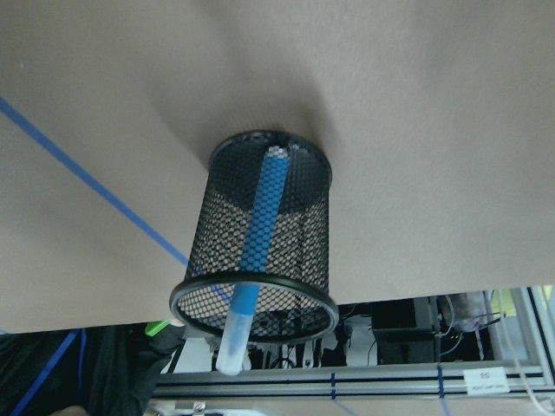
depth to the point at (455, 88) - 0.201 metres
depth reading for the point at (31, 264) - 0.367 metres
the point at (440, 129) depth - 0.222 metres
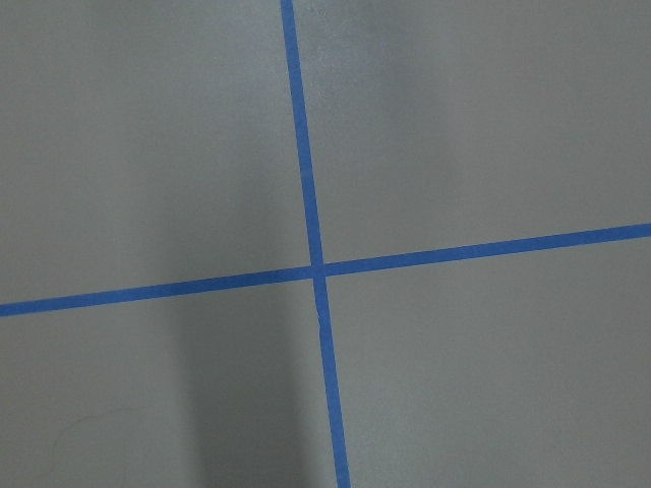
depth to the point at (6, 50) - 0.392 metres
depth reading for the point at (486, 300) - 0.361 metres
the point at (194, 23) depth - 0.384 metres
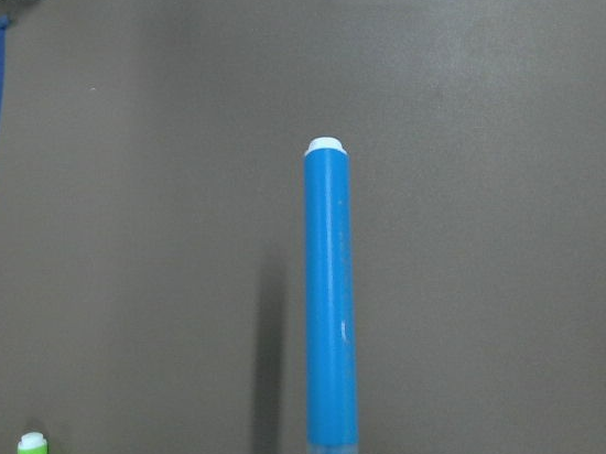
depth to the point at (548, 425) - 0.278 metres
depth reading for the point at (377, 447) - 0.285 metres
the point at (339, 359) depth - 0.149 metres
